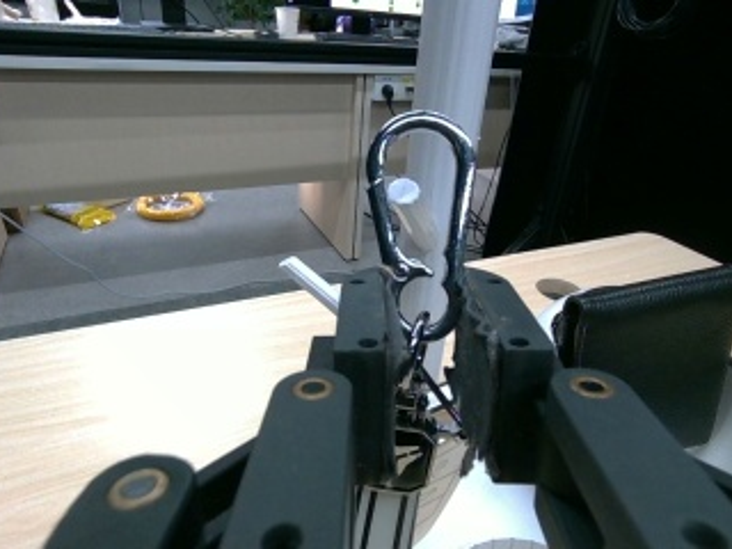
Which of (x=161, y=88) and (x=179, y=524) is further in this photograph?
(x=161, y=88)

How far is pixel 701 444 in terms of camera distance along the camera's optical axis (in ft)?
0.889

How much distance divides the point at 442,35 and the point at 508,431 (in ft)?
0.314

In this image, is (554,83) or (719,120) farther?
(554,83)

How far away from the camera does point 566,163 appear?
1.368 metres

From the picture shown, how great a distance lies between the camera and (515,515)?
0.857 feet

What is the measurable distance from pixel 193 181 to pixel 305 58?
0.513m

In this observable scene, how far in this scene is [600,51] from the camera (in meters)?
1.204

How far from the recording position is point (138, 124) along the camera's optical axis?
1299 millimetres

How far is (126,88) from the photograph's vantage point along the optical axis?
4.091 ft

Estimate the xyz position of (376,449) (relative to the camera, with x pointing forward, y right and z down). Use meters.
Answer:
(0.081, 0.002, 0.029)

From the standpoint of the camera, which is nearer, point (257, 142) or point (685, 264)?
point (685, 264)

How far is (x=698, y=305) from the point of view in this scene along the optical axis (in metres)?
0.234

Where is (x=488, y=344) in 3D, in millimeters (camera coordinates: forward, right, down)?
(81, 20, 12)

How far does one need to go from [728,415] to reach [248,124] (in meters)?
1.342

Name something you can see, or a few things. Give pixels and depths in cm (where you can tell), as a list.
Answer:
- silver carabiner (419, 120)
- short peg (309, 282)
- black wallet (657, 337): 23.5 cm

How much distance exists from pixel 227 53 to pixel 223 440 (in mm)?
941

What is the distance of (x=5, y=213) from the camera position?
1.797 metres
